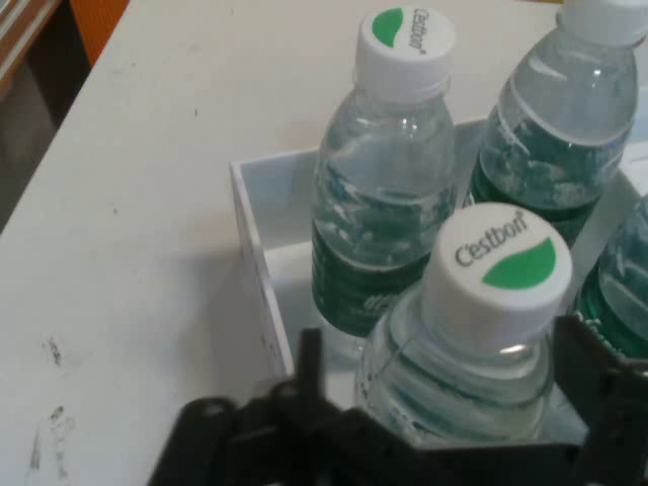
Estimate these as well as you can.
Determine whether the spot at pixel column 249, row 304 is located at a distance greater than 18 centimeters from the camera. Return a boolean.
true
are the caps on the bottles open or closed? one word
Closed
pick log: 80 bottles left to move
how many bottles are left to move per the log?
80 bottles
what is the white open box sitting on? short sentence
The box is sitting on a white tabletop.
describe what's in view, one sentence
A dark gripper is at a clear Cestbon water bottle with a white cap, with more of the same bottles in a white open box on a white tabletop.
